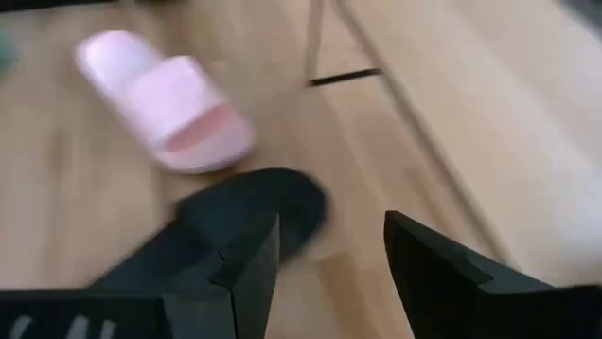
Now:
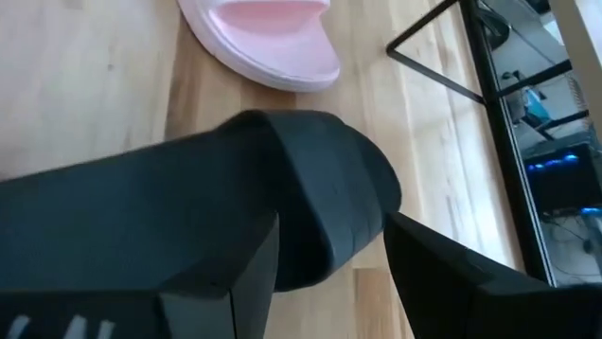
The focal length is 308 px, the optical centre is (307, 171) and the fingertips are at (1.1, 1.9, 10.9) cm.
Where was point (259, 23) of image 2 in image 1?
[191, 139]
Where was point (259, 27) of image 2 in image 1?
[194, 140]
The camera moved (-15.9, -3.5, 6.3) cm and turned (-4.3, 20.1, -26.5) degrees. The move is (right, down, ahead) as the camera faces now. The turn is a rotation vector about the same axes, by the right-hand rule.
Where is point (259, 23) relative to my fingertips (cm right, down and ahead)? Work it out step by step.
In image 1: (191, 139)
Lens distortion: small
Corrected for the turn = (191, 139) rotated by (4.3, -20.1, 26.5) degrees = (85, 18)
Shift in x = 85 − 259 = -174 px
Pixels from centre = 85 − 307 = -222 px
Depth = (focal length × move right − pixels from centre × move ahead) ÷ shift = (308 × (-15.9) − (-222) × 6.3) ÷ (-174) = (-4897.2 − (-1398.6)) ÷ (-174) = -3498.6 ÷ (-174) = 20.1 cm
Right of the camera = (x − centre x) × depth ÷ focal length = (259 − 307) × 20.1 ÷ 308 = -3.1 cm
Down from the camera = (y − centre y) × depth ÷ focal length = (23 − 171) × 20.1 ÷ 308 = -9.7 cm
From the fingertips = (right, down, depth) − fingertips = (-3.1, -9.7, 20.1) − (1.1, 1.9, 10.9) = (-4.2, -11.6, 9.2) cm
Between the fingers? no
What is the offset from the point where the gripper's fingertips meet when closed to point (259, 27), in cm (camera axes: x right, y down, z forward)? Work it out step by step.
In image 1: (194, 140)
Lens distortion: small
Corrected for the turn = (194, 140) rotated by (4.3, -20.1, 26.5) degrees = (88, 21)
Shift in x = 88 − 259 = -171 px
Pixels from centre = 88 − 307 = -219 px
Depth = (focal length × move right − pixels from centre × move ahead) ÷ shift = (308 × (-15.9) − (-219) × 6.3) ÷ (-171) = (-4897.2 − (-1379.7)) ÷ (-171) = -3517.5 ÷ (-171) = 20.6 cm
Right of the camera = (x − centre x) × depth ÷ focal length = (259 − 307) × 20.6 ÷ 308 = -3.2 cm
Down from the camera = (y − centre y) × depth ÷ focal length = (27 − 171) × 20.6 ÷ 308 = -9.6 cm
From the fingertips = (right, down, depth) − fingertips = (-3.2, -9.6, 20.6) − (1.1, 1.9, 10.9) = (-4.3, -11.5, 9.7) cm
Between the fingers? no
